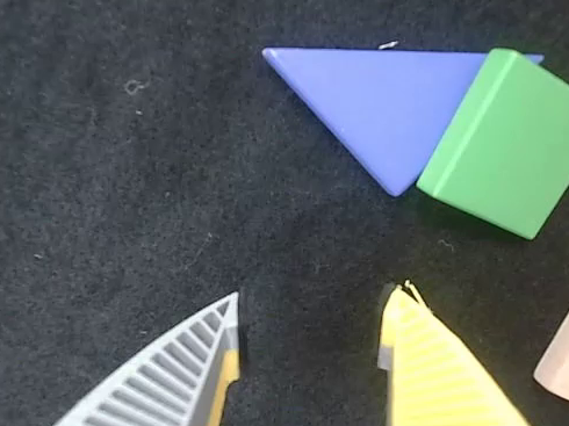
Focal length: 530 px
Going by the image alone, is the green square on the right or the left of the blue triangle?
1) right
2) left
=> 1) right
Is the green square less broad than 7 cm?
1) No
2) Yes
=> 2) Yes
